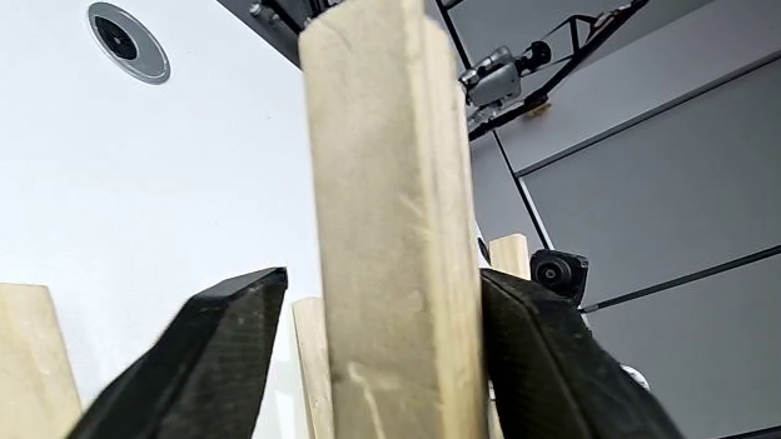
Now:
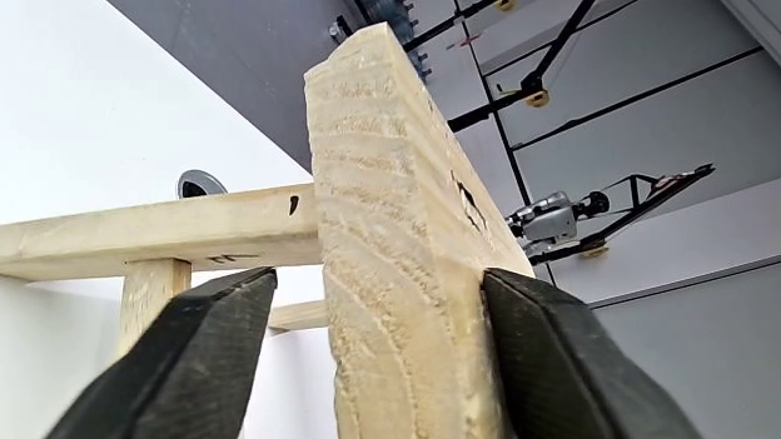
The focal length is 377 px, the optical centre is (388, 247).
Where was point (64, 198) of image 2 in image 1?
out of view
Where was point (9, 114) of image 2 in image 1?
out of view
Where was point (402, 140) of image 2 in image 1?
moved
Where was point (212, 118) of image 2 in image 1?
out of view
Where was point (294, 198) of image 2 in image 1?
moved
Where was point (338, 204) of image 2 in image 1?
moved
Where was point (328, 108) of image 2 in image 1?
moved
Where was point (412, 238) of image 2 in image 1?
moved
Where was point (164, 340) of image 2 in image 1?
on the gripper
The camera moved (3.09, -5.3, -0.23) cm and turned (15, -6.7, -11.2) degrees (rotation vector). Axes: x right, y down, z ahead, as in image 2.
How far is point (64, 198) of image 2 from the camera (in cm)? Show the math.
Same point in image 1: out of view, so can't triangulate
Depth ~ 21.3 cm
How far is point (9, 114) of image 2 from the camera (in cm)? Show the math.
Same point in image 1: out of view, so can't triangulate
Depth ~ 19.8 cm
